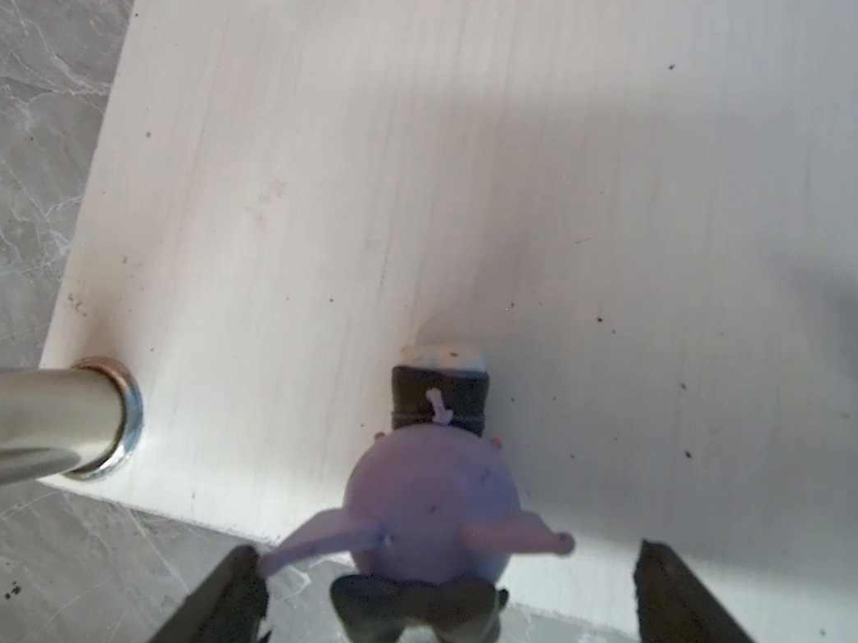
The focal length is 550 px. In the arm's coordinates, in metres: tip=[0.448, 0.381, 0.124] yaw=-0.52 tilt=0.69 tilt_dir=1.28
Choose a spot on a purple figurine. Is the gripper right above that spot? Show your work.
Purple figurine: at (430, 524)
Spot straight below the gripper: (448, 559)
Error right in the picture ~ -0.003 m
Error up in the picture ~ 0.005 m
Picture right, in the arm's axes = (cos(yaw), sin(yaw)) = (cos(-0.52), sin(-0.52)) = (0.868, -0.497)
Picture up, in the arm's axes = (-sin(yaw), cos(yaw)) = (0.497, 0.868)
Move = error right * picture right + error up * picture up = -0.003 * (0.868, -0.497) + 0.005 * (0.497, 0.868) = (0.000, 0.006) m
New position = tip + move = (0.448, 0.381) + (0.000, 0.006) = (0.448, 0.387) m
Distance to move = sqrt(0.000**2 + 0.006**2) = 0.006 m
Lined up (within 0.02 m)? 0.006 < 0.02, so yes
